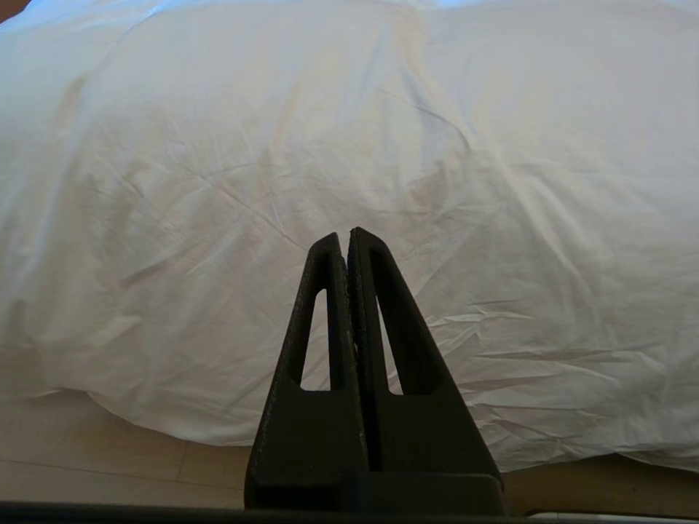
Q: How far from the camera would you say the surface at 567,93 is?
A: 44.5 cm.
Q: Is the surface at 94,116 nearer to the point the photo was taken from than the surface at 148,476? (Y/N)
A: Y.
Q: What's the range from the camera to the surface at 239,263?
A: 43.2 cm.
Q: What's the camera's distance to the surface at 668,388?
A: 45.1 cm.
Q: Guess how far the surface at 542,384 is from the lens.
A: 47.2 cm.
